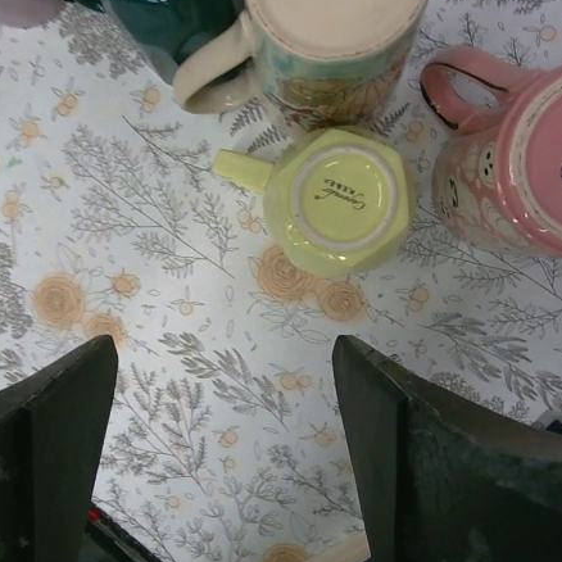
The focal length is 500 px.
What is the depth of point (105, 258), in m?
0.366
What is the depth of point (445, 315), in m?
0.333
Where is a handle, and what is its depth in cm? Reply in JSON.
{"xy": [235, 46], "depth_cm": 24.5}
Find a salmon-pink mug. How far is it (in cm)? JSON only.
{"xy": [534, 172], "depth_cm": 21.0}
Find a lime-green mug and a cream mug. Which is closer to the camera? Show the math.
Lime-green mug: pixel (340, 191), depth ≈ 23.1 cm
Cream mug: pixel (329, 35), depth ≈ 19.7 cm
Depths: 19.7 < 23.1
Closer to the camera: cream mug
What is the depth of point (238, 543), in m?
0.373
